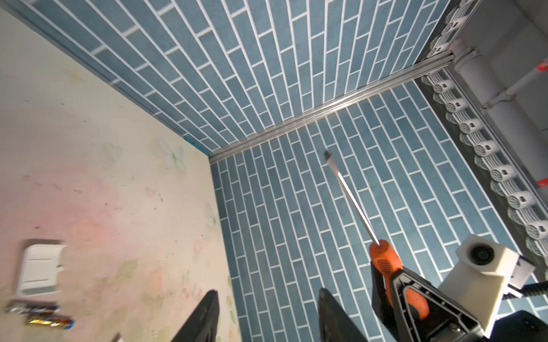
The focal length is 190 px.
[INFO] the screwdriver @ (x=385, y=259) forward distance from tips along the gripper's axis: 6.5 centimetres
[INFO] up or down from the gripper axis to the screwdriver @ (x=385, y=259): Down
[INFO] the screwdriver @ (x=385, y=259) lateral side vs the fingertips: Right
